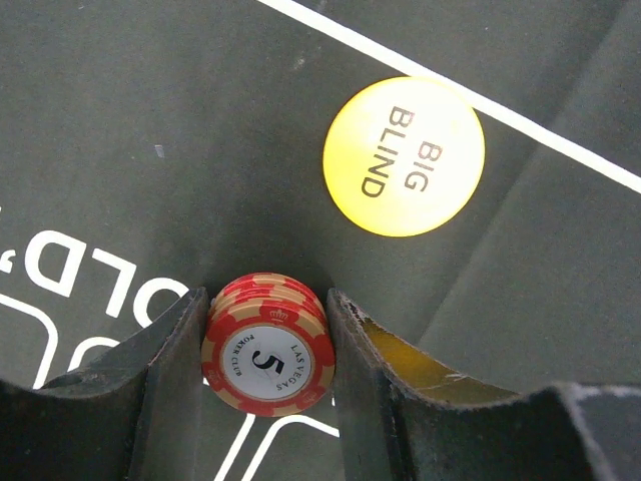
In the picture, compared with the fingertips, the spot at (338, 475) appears lower.
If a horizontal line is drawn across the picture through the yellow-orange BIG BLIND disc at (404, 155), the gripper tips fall below it.
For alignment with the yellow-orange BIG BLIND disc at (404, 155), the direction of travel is right.
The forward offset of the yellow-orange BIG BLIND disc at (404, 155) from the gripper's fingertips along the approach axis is 0.03 meters.
